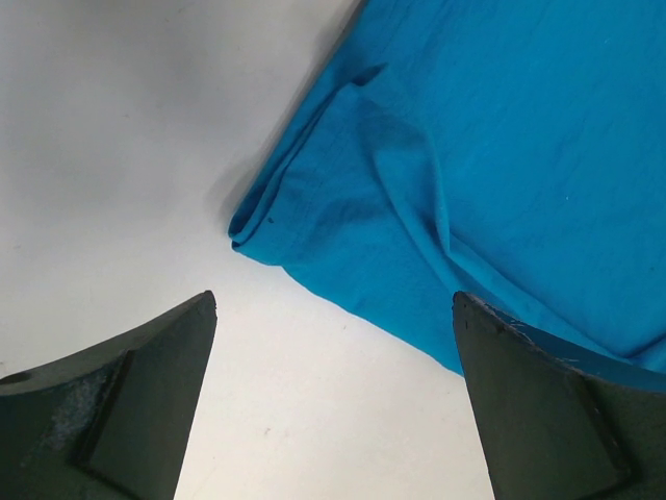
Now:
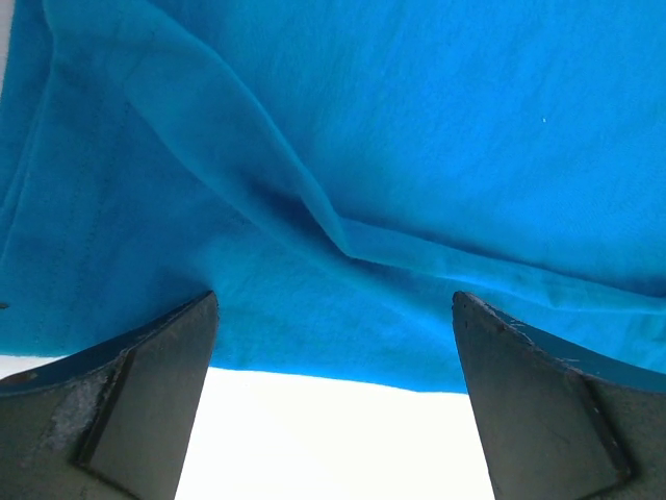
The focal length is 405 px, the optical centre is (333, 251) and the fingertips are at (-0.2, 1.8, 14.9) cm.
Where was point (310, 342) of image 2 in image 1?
[398, 307]
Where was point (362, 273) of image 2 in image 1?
[445, 267]
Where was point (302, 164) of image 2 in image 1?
[441, 188]
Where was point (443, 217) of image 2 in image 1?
[495, 247]
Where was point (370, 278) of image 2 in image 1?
[448, 272]
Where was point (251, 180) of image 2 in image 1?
[406, 192]
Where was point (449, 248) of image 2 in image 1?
[495, 270]
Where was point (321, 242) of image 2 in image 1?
[431, 238]
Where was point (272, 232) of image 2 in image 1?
[406, 223]
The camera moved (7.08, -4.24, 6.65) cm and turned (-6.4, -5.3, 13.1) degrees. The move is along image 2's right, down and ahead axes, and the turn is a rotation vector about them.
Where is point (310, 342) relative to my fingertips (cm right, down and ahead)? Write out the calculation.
In image 1: (398, 307)
Lens distortion: small
Corrected for the turn = (398, 307) rotated by (6.4, 5.3, -13.1) degrees = (442, 242)
Disparity in x = 442 - 310 = 132 px
Pixels from centre = 442 - 333 = 109 px
Depth = (focal length * move right - pixels from centre * move ahead) / disparity = (405 * 7.08 - 109 * 6.65) / 132 = (2867.4 - 724.85) / 132 = 2142.55 / 132 = 16.2 cm
Right of the camera = (x - centre x) * depth / focal length = (310 - 333) * 16.2 / 405 = -0.9 cm
Down from the camera = (y - centre y) * depth / focal length = (342 - 251) * 16.2 / 405 = 3.6 cm
From the fingertips = (right, down, depth) - fingertips = (-0.9, 3.6, 16.2) - (-0.2, 1.8, 14.9) = (-0.7, 1.8, 1.3) cm
Between the fingers? no
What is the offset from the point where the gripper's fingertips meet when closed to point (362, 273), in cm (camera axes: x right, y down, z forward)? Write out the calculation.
In image 1: (445, 267)
Lens distortion: small
Corrected for the turn = (445, 267) rotated by (6.4, 5.3, -13.1) degrees = (482, 191)
Disparity in x = 482 - 362 = 120 px
Pixels from centre = 482 - 333 = 149 px
Depth = (focal length * move right - pixels from centre * move ahead) / disparity = (405 * 7.08 - 149 * 6.65) / 120 = (2867.4 - 990.85) / 120 = 1876.55 / 120 = 15.6 cm
Right of the camera = (x - centre x) * depth / focal length = (362 - 333) * 15.6 / 405 = 1.1 cm
Down from the camera = (y - centre y) * depth / focal length = (273 - 251) * 15.6 / 405 = 0.8 cm
From the fingertips = (right, down, depth) - fingertips = (1.1, 0.8, 15.6) - (-0.2, 1.8, 14.9) = (1.3, -1.0, 0.7) cm
Between the fingers? maybe
